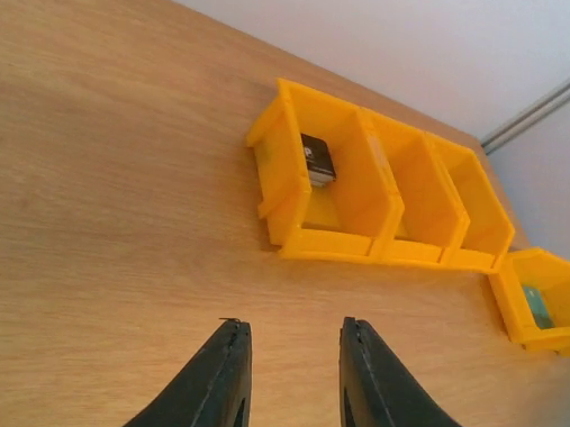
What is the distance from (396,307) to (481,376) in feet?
0.457

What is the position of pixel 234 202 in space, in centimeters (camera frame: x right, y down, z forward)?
(-4.9, -1.1, 43.0)

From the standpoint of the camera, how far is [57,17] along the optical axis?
41.7 centimetres

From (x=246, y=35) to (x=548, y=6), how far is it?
0.462 meters

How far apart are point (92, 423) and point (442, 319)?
0.393 metres

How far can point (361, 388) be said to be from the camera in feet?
0.233

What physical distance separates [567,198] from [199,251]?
2.355 feet

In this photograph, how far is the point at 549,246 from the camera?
79.9cm

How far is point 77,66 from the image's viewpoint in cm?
40.0

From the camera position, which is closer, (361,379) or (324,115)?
(361,379)

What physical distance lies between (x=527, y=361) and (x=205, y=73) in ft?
1.818

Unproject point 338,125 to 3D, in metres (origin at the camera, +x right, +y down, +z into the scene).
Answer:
(0.063, -0.103, 0.509)

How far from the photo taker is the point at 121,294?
323 mm

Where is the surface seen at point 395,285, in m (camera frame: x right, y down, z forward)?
(0.126, 0.082, 0.505)

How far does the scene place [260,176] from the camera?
0.462 m

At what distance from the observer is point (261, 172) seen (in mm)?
460

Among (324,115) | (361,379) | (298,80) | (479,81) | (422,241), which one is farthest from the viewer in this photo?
(479,81)

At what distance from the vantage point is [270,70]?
0.585m

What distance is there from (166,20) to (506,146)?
2.357 ft

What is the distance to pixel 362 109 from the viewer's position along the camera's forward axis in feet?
1.658

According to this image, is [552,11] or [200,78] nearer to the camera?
[200,78]

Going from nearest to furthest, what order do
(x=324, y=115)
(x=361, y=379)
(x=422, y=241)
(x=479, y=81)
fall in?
(x=361, y=379) → (x=324, y=115) → (x=422, y=241) → (x=479, y=81)

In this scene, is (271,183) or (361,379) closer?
(361,379)
